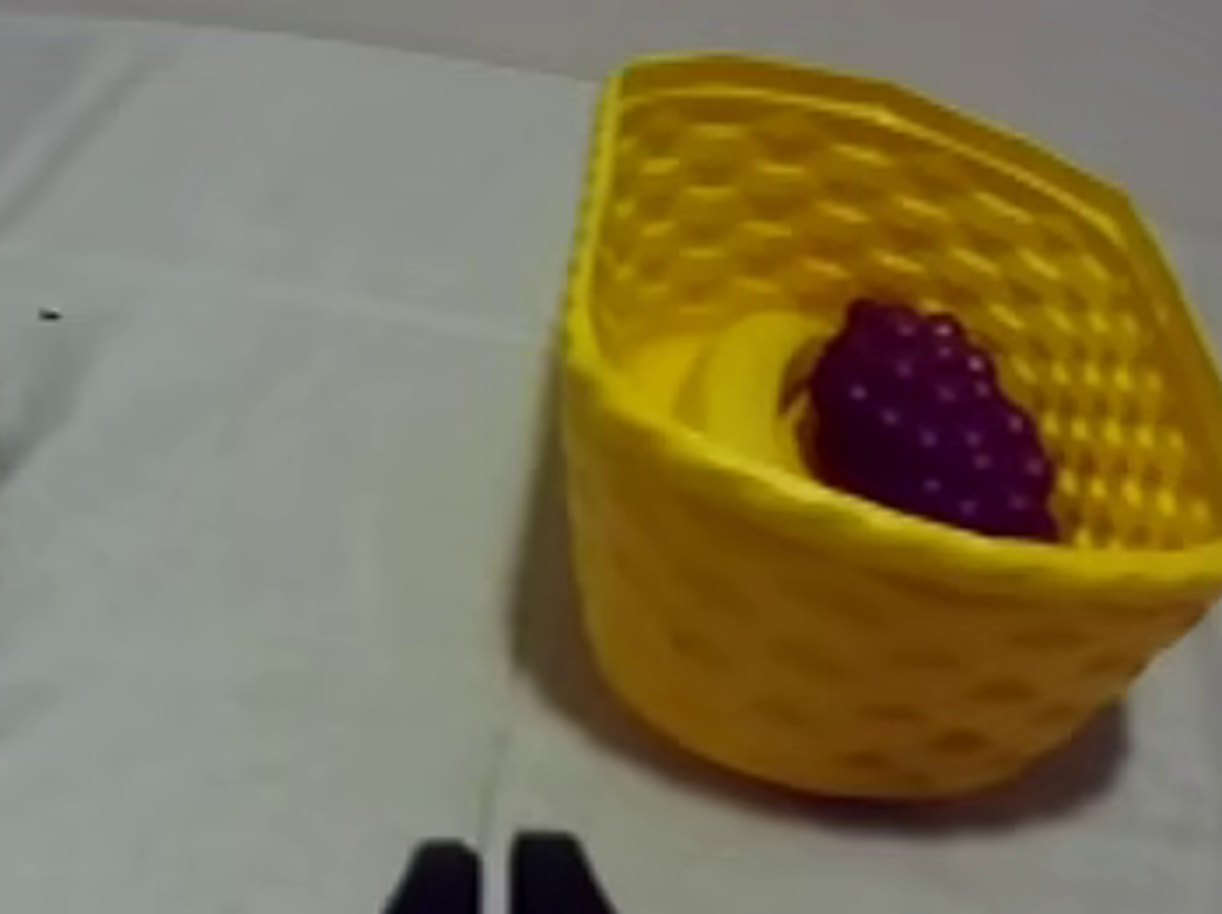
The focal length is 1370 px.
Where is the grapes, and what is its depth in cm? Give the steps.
Location: (929, 418)
Opposite edges: (807, 382), (1040, 445)
Span in the image = √((1040 − 807)² + (445 − 382)²) = 241 px
Actual span ≈ 7.5 cm
Distance = focal length × actual span / span in the image = 1370 × 7.5 / 241 = 42.6 cm
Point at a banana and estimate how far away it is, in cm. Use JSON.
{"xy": [730, 383], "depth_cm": 41.6}
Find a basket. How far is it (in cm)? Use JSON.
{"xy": [803, 646], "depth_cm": 28.8}
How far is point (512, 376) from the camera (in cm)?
45.0
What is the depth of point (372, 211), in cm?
51.2
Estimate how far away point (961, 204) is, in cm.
42.6
